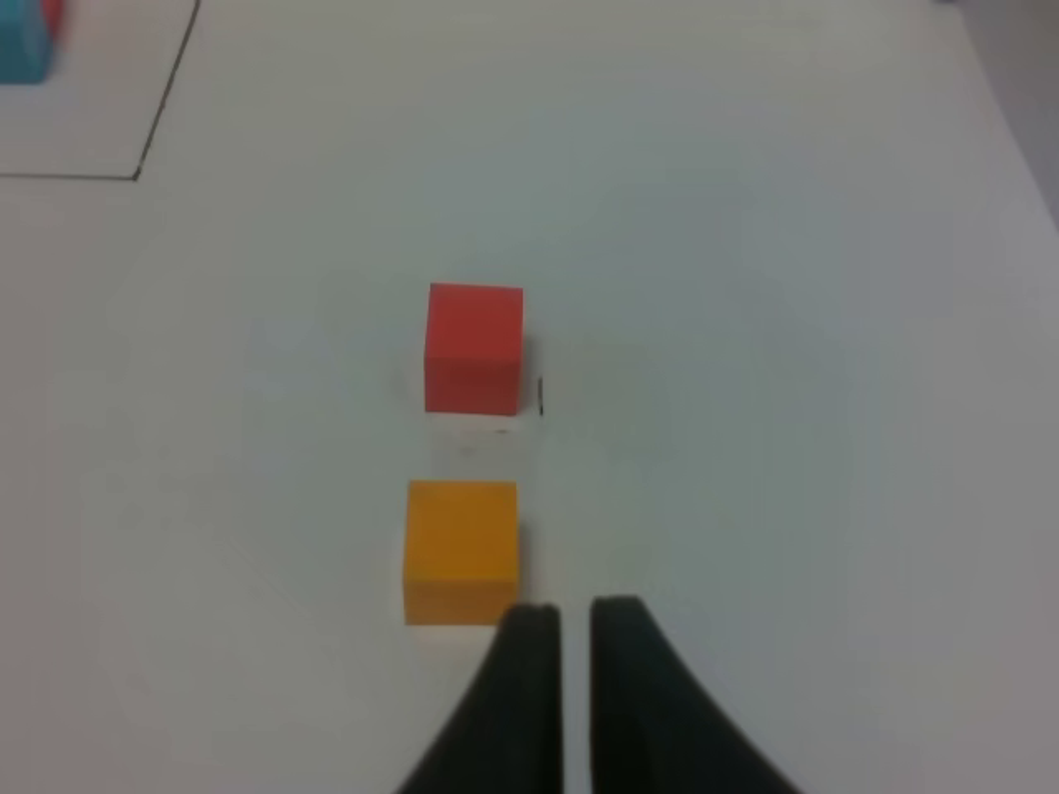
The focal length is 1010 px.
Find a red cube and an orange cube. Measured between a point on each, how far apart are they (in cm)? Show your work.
Red cube: pixel (475, 344), depth ≈ 41.1 cm
Orange cube: pixel (462, 551), depth ≈ 35.4 cm
Gap across the image ≈ 7.6 cm
Depth gap = 41.1 - 35.4 = 5.7 cm
Straight-line distance = √(gap across the image² + depth gap²) = √(7.6² + 5.7²) = 9.5 cm
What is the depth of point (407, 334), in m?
0.463
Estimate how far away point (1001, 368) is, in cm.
47.7
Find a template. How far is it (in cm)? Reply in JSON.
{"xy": [22, 52], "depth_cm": 53.2}
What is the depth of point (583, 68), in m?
0.603
